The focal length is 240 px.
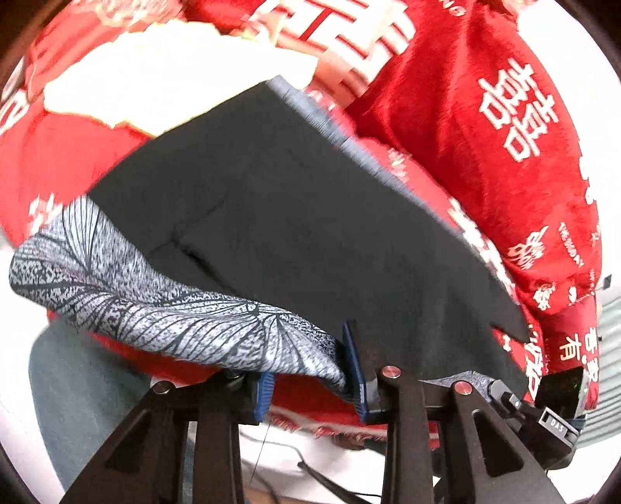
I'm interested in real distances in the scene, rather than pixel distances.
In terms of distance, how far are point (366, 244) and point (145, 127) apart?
0.237 meters

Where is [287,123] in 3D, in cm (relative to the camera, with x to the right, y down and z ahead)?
(-2.6, -14.4, 21.4)

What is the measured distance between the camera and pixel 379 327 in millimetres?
201

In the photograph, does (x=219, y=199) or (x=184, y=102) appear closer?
(x=219, y=199)

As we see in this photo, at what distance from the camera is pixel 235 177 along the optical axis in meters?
0.164

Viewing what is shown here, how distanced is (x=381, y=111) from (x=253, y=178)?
0.412 metres

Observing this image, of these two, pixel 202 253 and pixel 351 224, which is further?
pixel 351 224

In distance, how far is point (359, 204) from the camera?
0.782ft

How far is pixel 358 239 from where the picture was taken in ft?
0.709

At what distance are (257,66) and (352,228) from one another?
29.9cm

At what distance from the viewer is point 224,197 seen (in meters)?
0.155

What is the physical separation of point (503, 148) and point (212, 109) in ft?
2.027

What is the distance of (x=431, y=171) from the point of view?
1.651ft

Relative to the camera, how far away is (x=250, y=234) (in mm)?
156

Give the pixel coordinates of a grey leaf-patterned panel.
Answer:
(163, 302)

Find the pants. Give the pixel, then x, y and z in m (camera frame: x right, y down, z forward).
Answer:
[295, 229], at (-0.013, -0.026, 0.179)

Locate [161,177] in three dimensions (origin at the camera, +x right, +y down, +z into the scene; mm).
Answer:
(-100, -57, 128)

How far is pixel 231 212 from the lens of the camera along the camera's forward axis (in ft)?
0.508

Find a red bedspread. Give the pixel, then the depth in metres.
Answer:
(466, 116), 0.378 metres

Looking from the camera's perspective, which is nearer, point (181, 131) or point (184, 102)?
point (181, 131)
